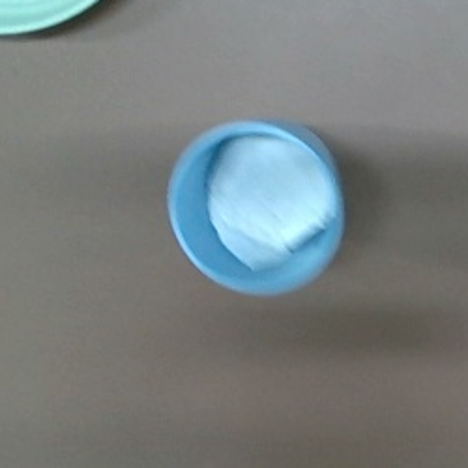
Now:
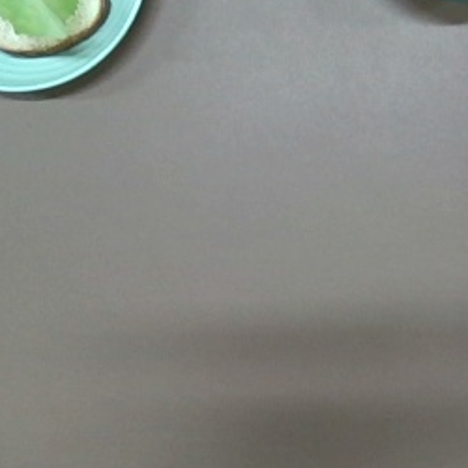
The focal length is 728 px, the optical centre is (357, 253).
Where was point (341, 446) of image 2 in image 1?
[399, 461]
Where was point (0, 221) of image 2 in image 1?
out of view
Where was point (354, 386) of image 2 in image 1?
[417, 396]
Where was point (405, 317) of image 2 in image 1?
out of view
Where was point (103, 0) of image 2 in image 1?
out of view
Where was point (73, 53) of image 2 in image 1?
out of view
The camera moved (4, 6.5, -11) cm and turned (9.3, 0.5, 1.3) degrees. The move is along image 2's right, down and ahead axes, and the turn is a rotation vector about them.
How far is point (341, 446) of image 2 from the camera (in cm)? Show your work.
Same point in image 1: (399, 461)
Lens distortion: small
With the camera's turn undone = (399, 461) rotated by (-9.3, -0.5, -1.3) degrees = (401, 595)
Parallax in y = 595 − 446 = 149 px
Pixels from centre = 595 − 253 = 342 px
Depth = (focal length × move down − pixels from centre × move ahead) ÷ parallax = (728 × 6.5 − 342 × (-11)) ÷ 149 = (4732 − (-3762)) ÷ 149 = 8494 ÷ 149 = 57.0 cm
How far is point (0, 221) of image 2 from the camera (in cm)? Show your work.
Same point in image 1: out of view, so can't triangulate
Depth ≈ 55.1 cm
